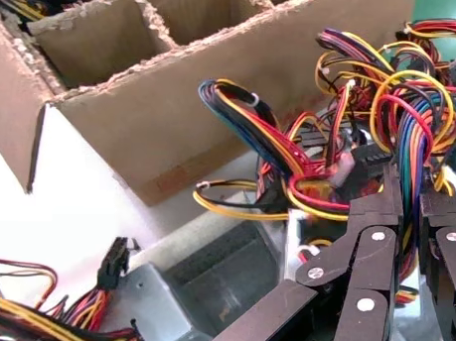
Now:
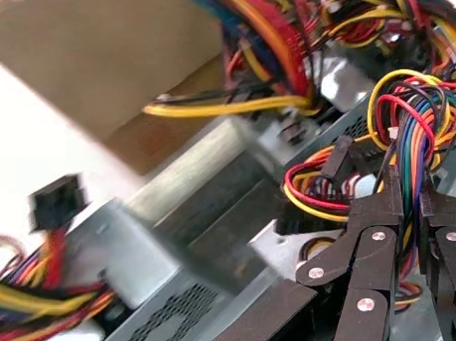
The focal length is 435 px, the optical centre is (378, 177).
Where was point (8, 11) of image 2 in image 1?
[101, 101]
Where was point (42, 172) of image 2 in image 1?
[71, 200]
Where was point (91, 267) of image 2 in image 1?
[126, 316]
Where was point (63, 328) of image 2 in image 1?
out of view
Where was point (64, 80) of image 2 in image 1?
[120, 146]
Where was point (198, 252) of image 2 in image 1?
[193, 293]
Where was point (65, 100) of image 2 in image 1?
[116, 159]
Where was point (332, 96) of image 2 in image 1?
hidden
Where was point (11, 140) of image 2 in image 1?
[50, 166]
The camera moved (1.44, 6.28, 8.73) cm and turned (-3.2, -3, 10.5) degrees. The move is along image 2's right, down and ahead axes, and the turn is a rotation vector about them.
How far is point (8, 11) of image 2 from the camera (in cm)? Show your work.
Same point in image 1: (101, 101)
Lens distortion: too large to triangulate
Estimated depth ≈ 26.5 cm
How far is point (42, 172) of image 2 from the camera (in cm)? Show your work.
Same point in image 1: (71, 200)
Lens distortion: too large to triangulate
Estimated depth ≈ 42.0 cm
